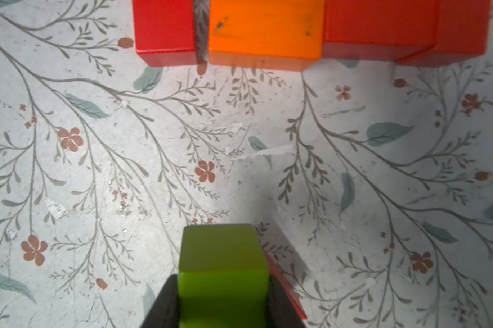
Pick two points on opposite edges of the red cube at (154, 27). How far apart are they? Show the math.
Actual size ≈ 2.9 cm
Opposite edges: (134, 29), (193, 25)
Size in pixels = √((193 − 134)² + (29 − 25)²) = 59 px
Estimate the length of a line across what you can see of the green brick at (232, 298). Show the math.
Actual size ≈ 2.8 cm
Opposite edges: (179, 298), (265, 298)
Size in pixels = 265 − 179 = 86 px
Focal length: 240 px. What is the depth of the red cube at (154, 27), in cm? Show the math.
Distance = focal length × actual size ÷ size in pixels = 240 × 2.9 ÷ 59 = 11.8 cm
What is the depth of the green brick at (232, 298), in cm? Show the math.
Distance = focal length × actual size ÷ size in pixels = 240 × 2.8 ÷ 86 = 7.8 cm
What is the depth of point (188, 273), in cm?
7.7
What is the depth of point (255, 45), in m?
0.125
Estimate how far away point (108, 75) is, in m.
0.152
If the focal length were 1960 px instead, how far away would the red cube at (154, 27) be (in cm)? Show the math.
Distance = focal length × actual size ÷ size in pixels = 1960 × 2.9 ÷ 59 = 96.3 cm
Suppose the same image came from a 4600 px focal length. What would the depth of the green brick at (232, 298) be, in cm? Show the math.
Distance = focal length × actual size ÷ size in pixels = 4600 × 2.8 ÷ 86 = 149.8 cm
